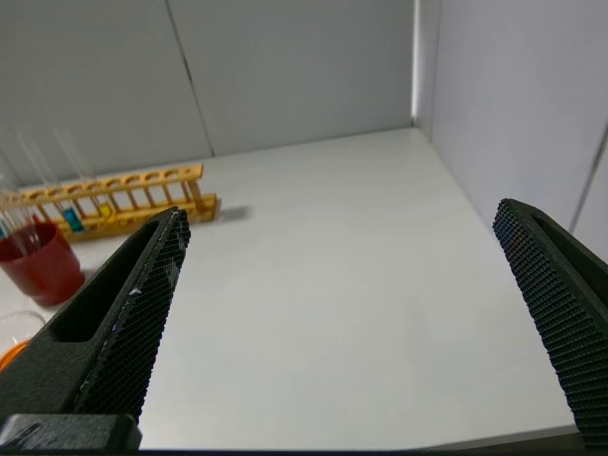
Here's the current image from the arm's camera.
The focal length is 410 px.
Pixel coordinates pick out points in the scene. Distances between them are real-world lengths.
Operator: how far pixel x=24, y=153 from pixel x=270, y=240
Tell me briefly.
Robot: The distance of pixel x=24, y=153 from pixel x=270, y=240 is about 21.8 in.
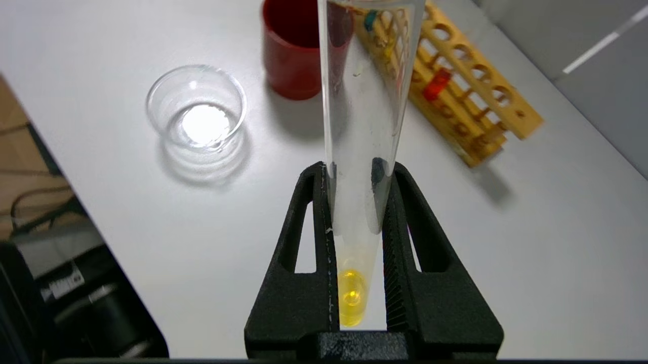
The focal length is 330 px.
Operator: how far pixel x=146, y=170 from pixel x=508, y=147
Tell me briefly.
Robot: The distance of pixel x=146, y=170 from pixel x=508, y=147 is about 16.4 in.
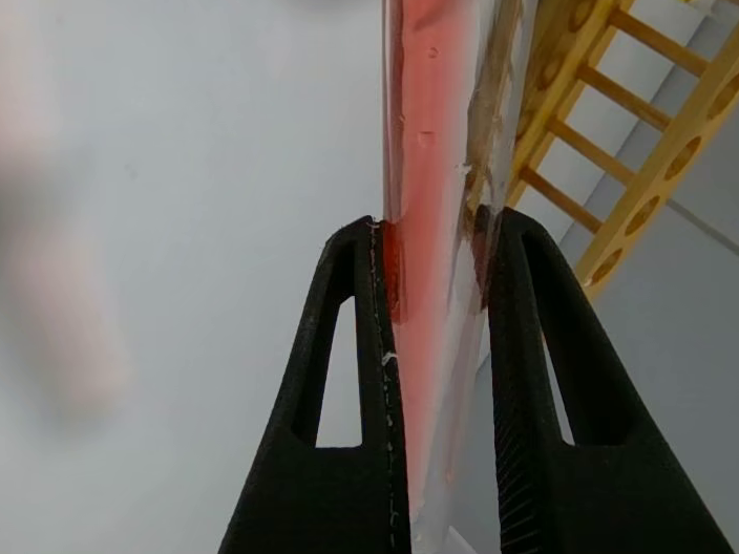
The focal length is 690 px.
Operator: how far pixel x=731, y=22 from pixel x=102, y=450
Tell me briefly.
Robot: The distance of pixel x=731, y=22 from pixel x=102, y=450 is about 17.4 in.
